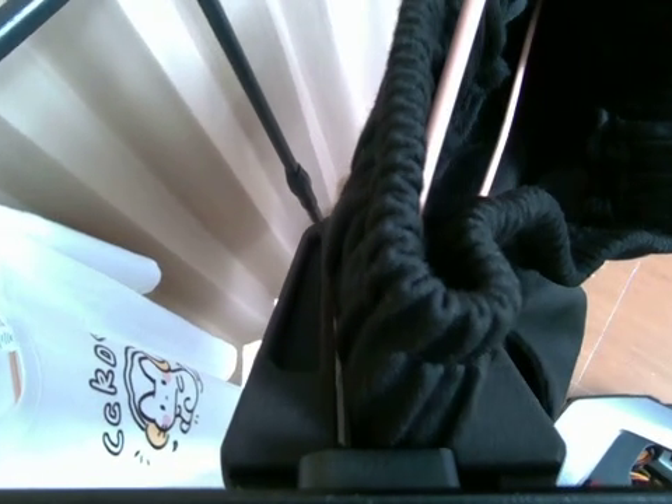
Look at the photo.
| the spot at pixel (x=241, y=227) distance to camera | 109.3cm |
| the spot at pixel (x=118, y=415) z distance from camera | 55.6cm |
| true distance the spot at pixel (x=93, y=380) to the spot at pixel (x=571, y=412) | 91.7cm |
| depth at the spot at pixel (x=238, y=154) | 95.4cm |
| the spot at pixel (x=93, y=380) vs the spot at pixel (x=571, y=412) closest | the spot at pixel (x=93, y=380) |
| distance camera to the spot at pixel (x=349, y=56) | 108.2cm |
